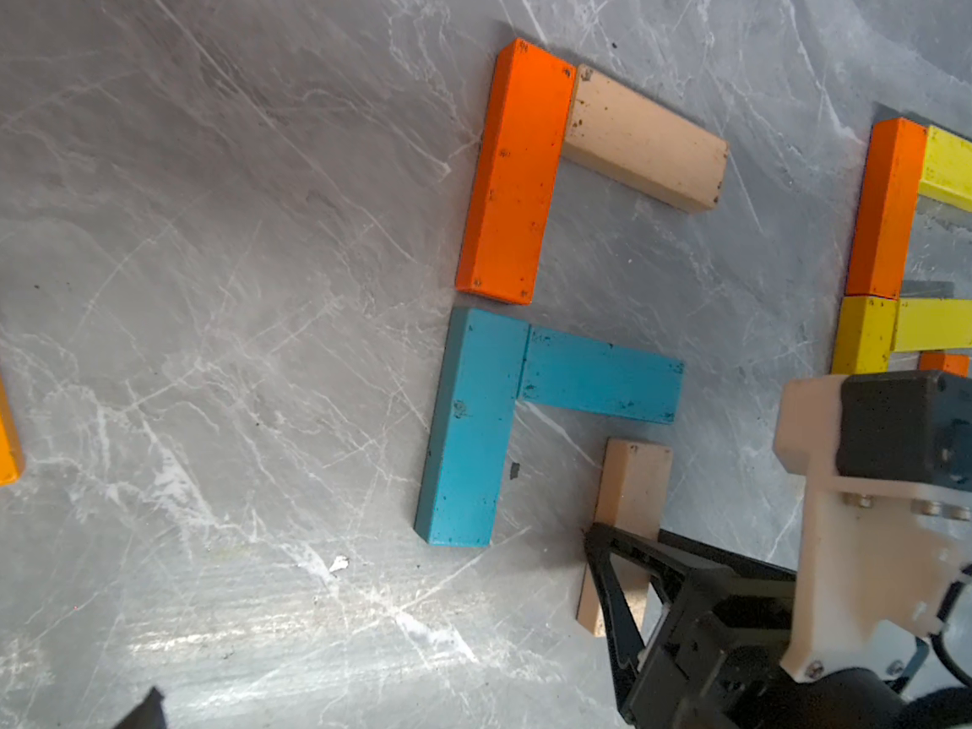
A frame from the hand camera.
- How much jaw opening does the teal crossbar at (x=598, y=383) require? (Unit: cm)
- 2.9 cm.
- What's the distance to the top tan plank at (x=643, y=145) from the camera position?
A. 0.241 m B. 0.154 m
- A
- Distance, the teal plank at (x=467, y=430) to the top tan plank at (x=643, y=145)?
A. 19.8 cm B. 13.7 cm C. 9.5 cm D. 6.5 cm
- B
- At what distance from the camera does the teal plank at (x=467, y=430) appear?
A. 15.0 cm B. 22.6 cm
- B
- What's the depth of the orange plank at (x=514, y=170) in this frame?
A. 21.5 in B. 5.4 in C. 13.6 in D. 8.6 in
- D
